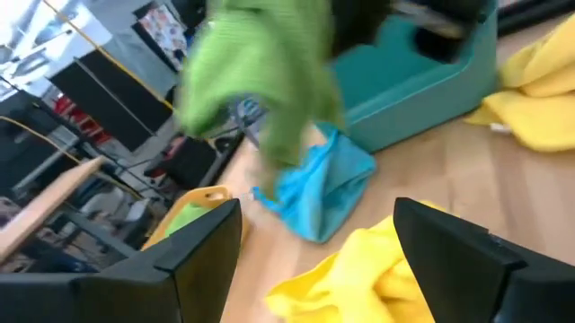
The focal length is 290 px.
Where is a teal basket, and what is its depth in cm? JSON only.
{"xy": [382, 94], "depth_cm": 55.8}
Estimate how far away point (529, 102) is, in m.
0.342
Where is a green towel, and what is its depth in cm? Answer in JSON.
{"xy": [262, 44], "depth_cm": 15.1}
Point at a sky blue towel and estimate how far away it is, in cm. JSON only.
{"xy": [320, 188], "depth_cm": 38.0}
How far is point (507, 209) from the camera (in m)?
0.290
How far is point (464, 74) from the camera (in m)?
0.368
